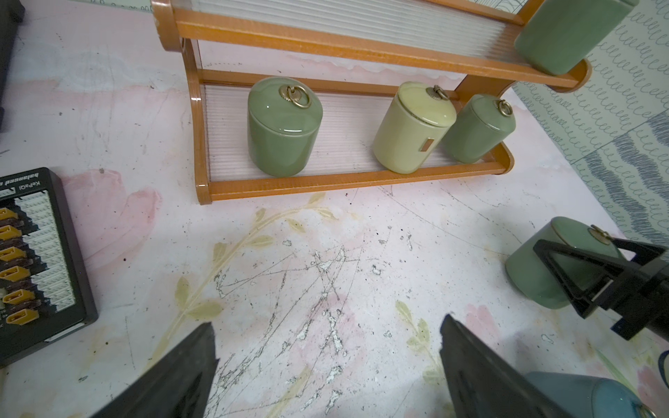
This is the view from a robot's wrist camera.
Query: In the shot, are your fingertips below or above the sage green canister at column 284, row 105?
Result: Below
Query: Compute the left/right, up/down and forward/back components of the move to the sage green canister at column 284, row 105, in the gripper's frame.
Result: Left by 4.2 centimetres, up by 6.5 centimetres, forward by 17.2 centimetres
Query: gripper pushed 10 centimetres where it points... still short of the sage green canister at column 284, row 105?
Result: Yes
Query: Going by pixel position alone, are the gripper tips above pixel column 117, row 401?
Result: Yes
